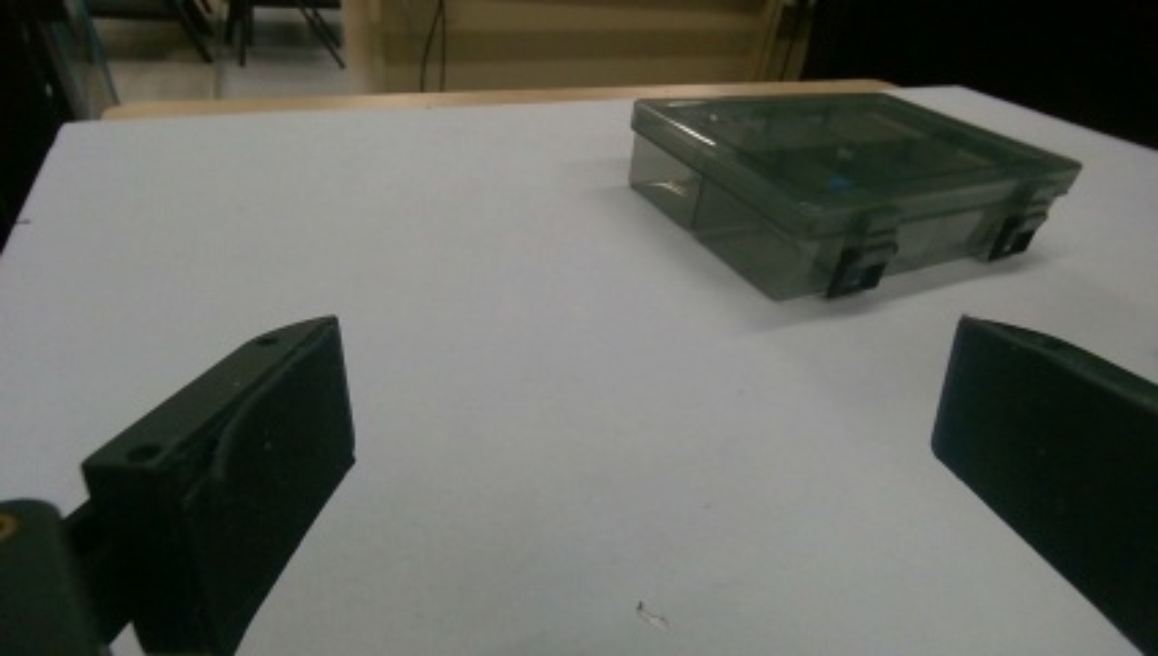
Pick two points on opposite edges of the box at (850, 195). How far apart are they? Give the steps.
Actual span: about 21.1 cm
Endpoints: (651, 201), (1066, 190)
Span in pixels = sqrt((1066 - 651)^2 + (201 - 190)^2) = 415 px
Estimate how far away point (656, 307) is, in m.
0.243
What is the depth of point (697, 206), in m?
0.283
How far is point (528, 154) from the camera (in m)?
0.360
